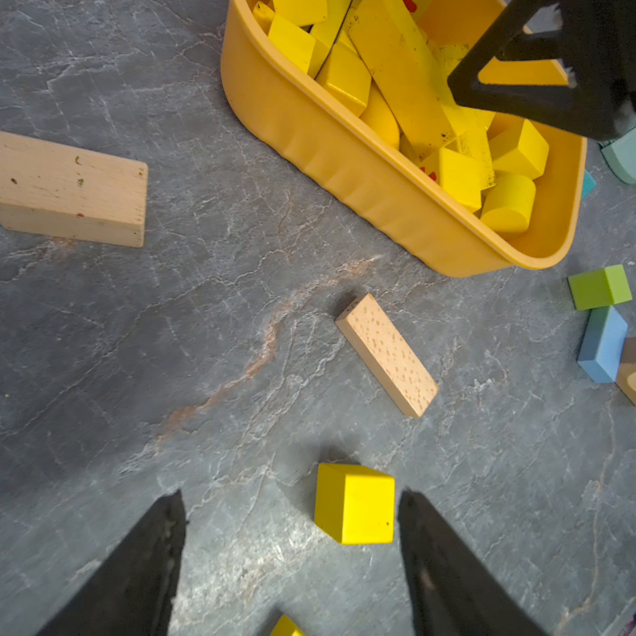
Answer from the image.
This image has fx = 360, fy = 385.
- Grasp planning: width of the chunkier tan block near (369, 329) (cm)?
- about 2.8 cm
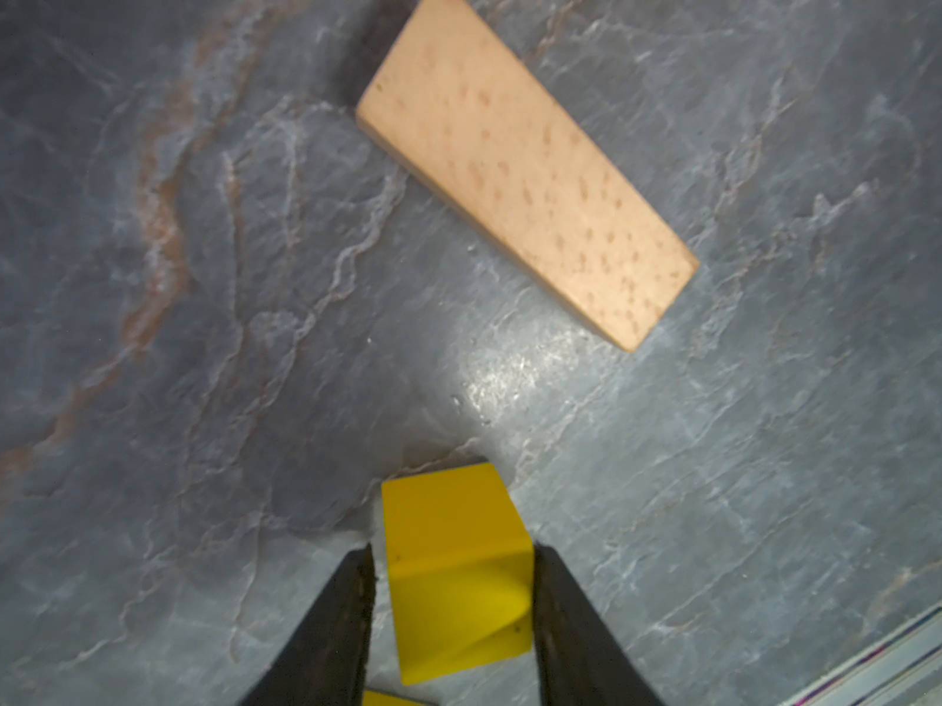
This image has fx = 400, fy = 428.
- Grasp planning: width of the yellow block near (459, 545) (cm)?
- about 2.9 cm
